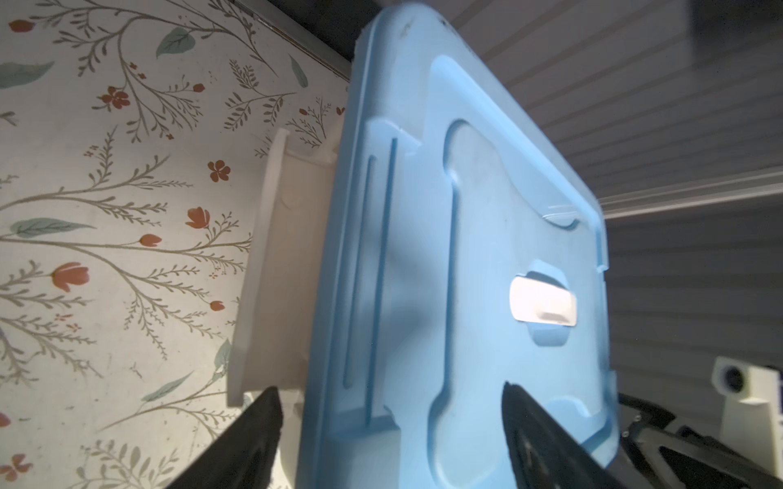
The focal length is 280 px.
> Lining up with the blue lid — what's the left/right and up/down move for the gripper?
37 millimetres right, 42 millimetres up
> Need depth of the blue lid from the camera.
137 millimetres
